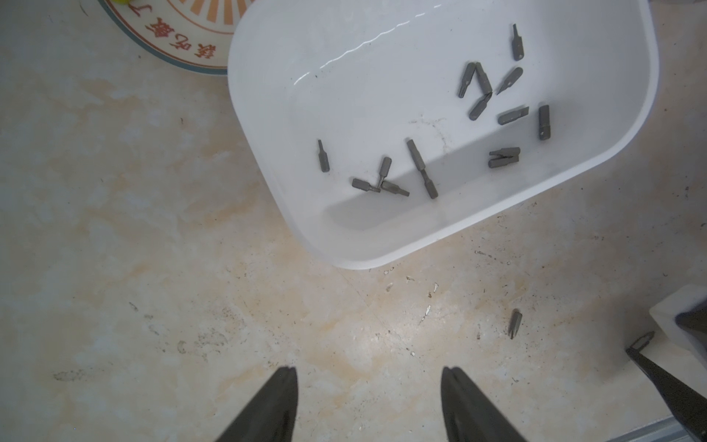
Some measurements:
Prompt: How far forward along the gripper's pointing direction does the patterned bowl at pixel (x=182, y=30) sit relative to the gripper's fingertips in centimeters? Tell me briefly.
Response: Close to 17.4 cm.

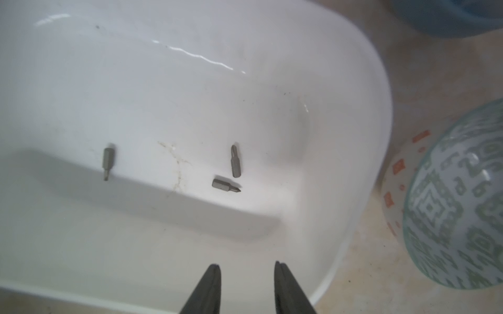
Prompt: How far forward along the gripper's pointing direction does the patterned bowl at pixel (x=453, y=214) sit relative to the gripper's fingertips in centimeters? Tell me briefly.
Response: Close to 6.1 cm.

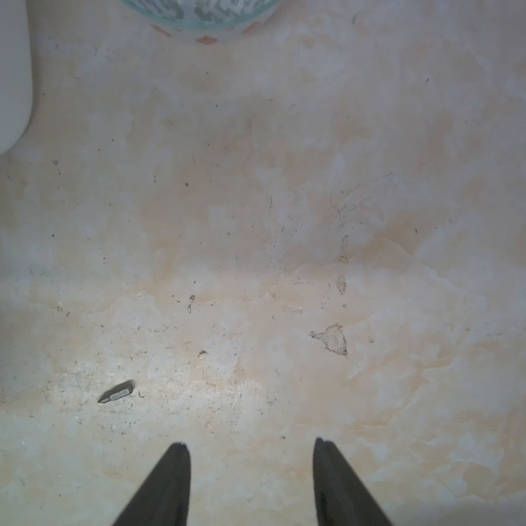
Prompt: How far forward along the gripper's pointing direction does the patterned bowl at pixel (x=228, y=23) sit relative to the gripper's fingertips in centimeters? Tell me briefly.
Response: Close to 9.9 cm.

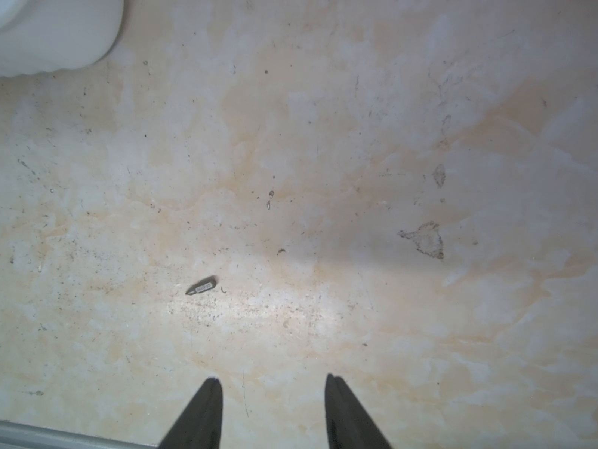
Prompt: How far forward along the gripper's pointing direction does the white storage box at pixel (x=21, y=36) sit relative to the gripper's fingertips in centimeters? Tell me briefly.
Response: Close to 8.6 cm.

